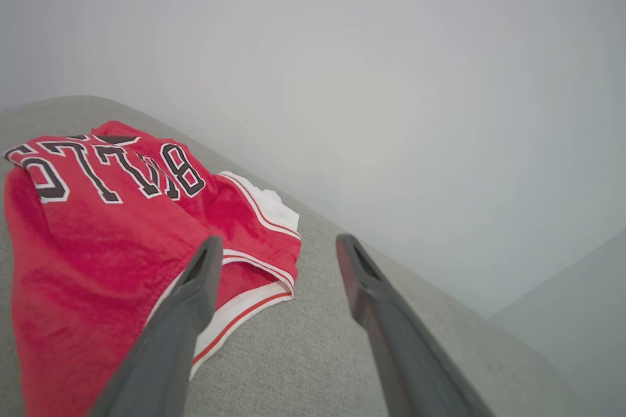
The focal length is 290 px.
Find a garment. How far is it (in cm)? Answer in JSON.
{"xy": [118, 203], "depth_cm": 19.4}
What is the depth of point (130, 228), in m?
0.187
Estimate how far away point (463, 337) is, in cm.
39.7
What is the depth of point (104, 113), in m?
0.393
